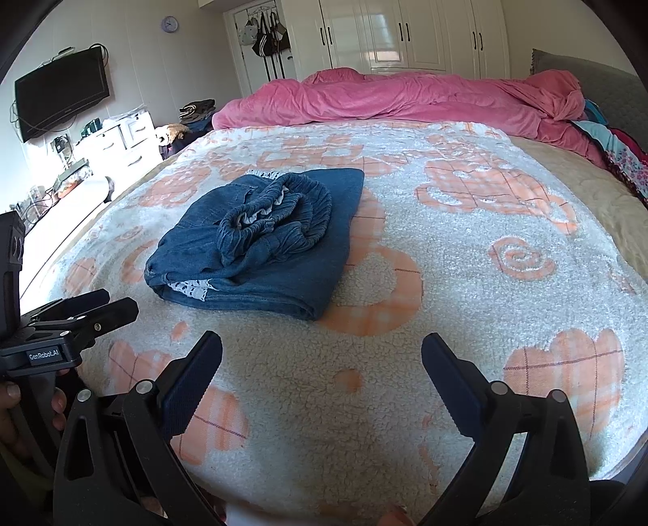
**Is it the case that the spot at pixel (x=421, y=317) lies farther from the camera than the spot at pixel (x=280, y=255)? Format: JSON**
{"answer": false}

**Which is nearer in depth, the spot at pixel (x=355, y=476) or the spot at pixel (x=378, y=161)? Format: JSON**
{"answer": "spot at pixel (x=355, y=476)"}

**What is the Euclidean distance between the spot at pixel (x=276, y=407) and the spot at pixel (x=355, y=476), in inches? Format: JSON**
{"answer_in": 2.5}

